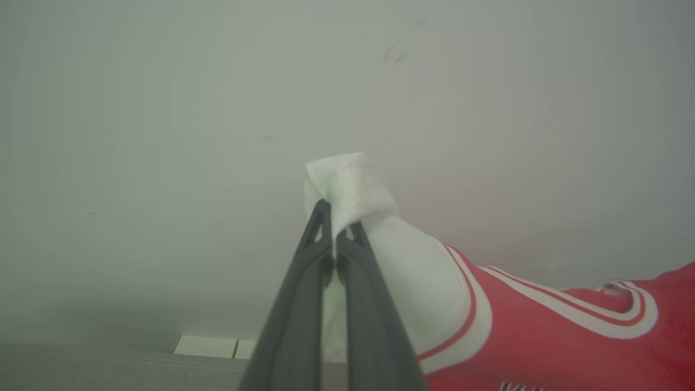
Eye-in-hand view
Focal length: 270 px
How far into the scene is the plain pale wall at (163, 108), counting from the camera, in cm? About 25.6 cm.
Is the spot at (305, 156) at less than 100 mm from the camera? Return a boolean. false
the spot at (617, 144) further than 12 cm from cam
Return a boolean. true
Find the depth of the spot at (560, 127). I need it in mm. It's 265 mm away.
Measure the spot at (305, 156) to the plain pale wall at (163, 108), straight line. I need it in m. Roughly 0.145 m in a straight line.
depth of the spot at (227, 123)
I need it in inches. Approximately 10.3 in.
